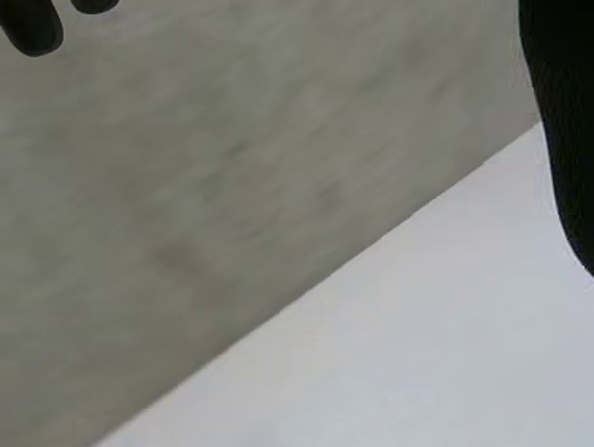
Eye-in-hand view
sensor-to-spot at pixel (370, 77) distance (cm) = 71
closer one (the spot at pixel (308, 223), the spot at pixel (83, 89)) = spot at pixel (83, 89)
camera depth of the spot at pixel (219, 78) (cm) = 62
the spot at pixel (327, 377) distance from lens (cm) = 47
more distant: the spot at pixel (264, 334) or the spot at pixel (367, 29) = spot at pixel (367, 29)
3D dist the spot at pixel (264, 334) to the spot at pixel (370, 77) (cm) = 31
